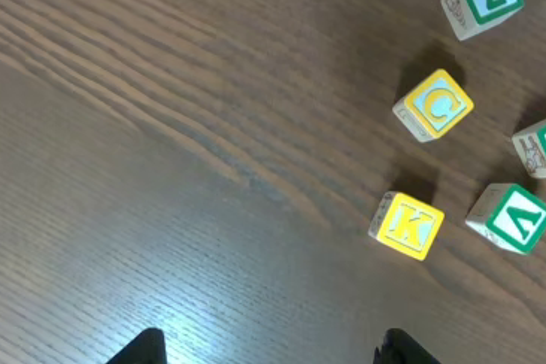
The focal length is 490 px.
To lose sight of the block near 431,109 as quickly as possible by panning, which way should the camera go, right or left? Left
If you cut the picture in two and binned the half without the block near 431,109, which half, left or right, did you bin? Left
